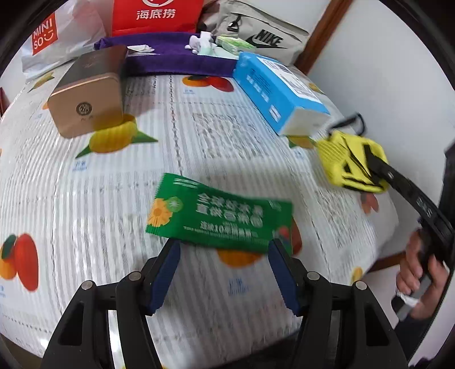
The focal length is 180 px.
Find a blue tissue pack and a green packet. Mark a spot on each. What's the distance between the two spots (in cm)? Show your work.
Blue tissue pack: at (289, 106), depth ≈ 17.5 cm
Green packet: at (190, 210), depth ≈ 12.8 cm
Difference in the image plane ≈ 15.4 cm
Depth difference = 17.5 - 12.8 = 4.7 cm
Distance = sqrt(difference in the image plane^2 + depth difference^2) = sqrt(15.4^2 + 4.7^2) = 16.1 cm
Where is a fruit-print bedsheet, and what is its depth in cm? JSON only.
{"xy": [79, 196], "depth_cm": 11.0}
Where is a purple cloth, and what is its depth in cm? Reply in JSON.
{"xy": [174, 59], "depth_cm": 19.5}
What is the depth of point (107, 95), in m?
0.115
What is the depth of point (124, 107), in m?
0.167
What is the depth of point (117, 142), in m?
0.143
